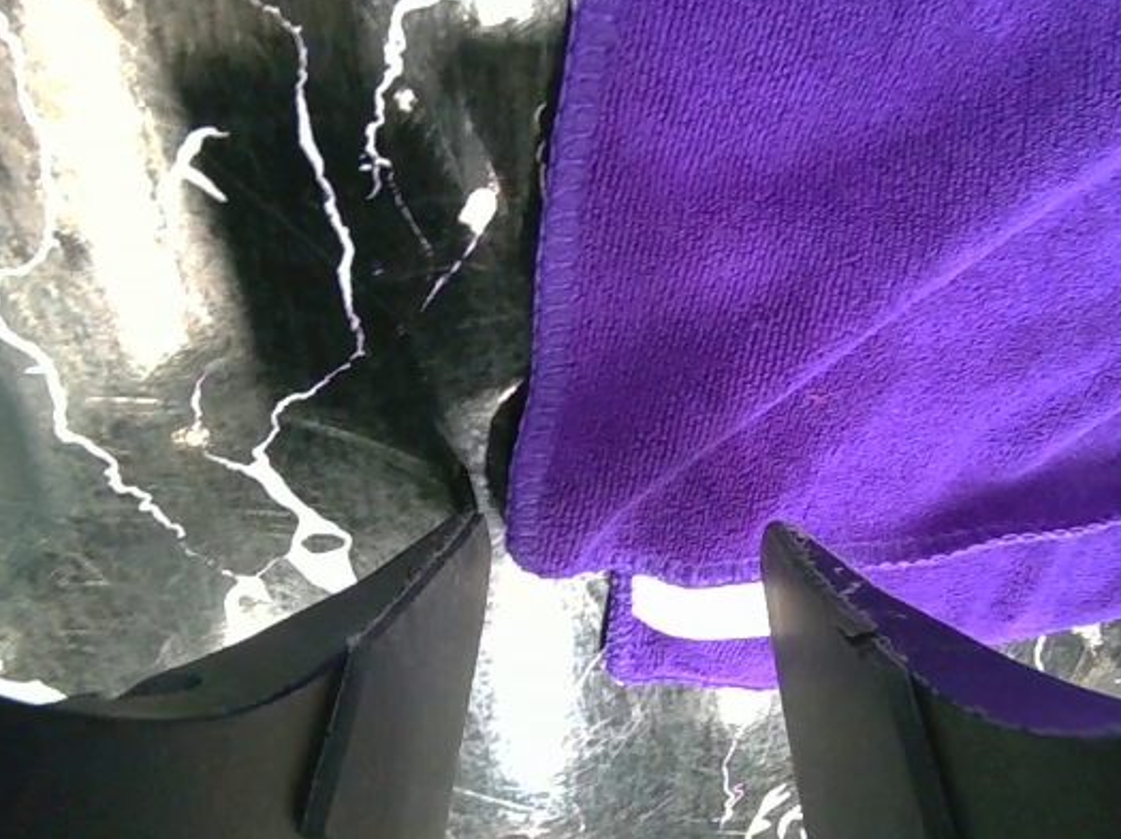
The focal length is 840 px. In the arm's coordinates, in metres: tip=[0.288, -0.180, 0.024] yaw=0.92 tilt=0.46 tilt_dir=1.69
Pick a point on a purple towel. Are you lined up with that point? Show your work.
Purple towel: pixel (927, 255)
Where the gripper would land: (616, 532)
Gap right in the picture ≈ 0.052 m
Gap up in the picture ≈ 0.049 m
Picture right, in the arm's axes = (cos(yaw), sin(yaw)) = (cos(0.92), sin(0.92)) = (0.606, 0.796)
Picture up, in the arm's axes = (-sin(yaw), cos(yaw)) = (-0.796, 0.606)
Move = gap right * picture right + gap up * picture up = 0.052 * (0.606, 0.796) + 0.049 * (-0.796, 0.606) = (-0.007, 0.071) m
New position = tip + move = (0.288, -0.180) + (-0.007, 0.071) = (0.281, -0.109) m
Distance to move = sqrt((-0.007)^2 + 0.071^2) = 0.071 m
Lined up (within 0.02 m)? 0.071 >= 0.02, so no
